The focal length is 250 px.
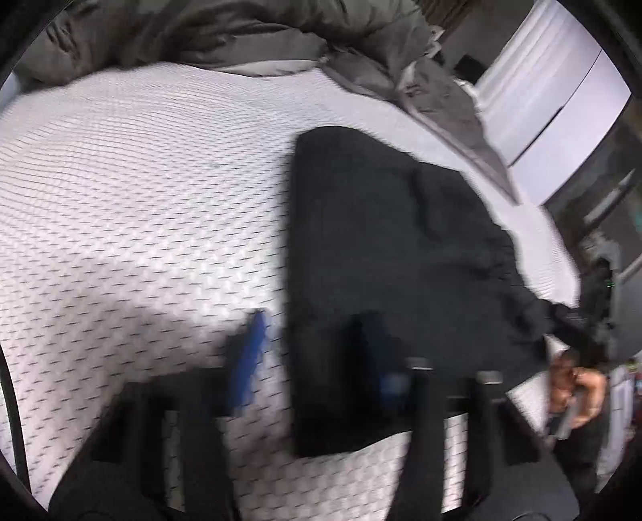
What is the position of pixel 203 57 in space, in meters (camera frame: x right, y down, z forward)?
(-0.217, -0.389, 0.335)

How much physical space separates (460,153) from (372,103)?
27.3cm

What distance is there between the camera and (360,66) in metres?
0.515

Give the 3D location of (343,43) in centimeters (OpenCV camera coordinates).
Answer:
(8.2, -57.8, 49.0)

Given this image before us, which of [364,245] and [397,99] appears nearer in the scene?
[364,245]

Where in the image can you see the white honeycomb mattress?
[120,180]

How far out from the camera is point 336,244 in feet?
0.522

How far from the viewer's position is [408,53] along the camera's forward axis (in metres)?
0.481

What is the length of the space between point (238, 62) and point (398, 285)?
1.662 feet

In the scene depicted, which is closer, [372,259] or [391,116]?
[372,259]

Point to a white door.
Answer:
(542, 100)

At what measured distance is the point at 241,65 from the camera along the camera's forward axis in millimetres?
377

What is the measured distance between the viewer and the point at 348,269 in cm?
15.2

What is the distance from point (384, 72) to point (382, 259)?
2.103 feet

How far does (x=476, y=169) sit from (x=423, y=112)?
215mm

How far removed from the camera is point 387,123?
484 mm

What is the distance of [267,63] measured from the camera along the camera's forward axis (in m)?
0.404

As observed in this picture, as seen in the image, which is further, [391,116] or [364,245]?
[391,116]

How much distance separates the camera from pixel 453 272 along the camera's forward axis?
17.8 cm
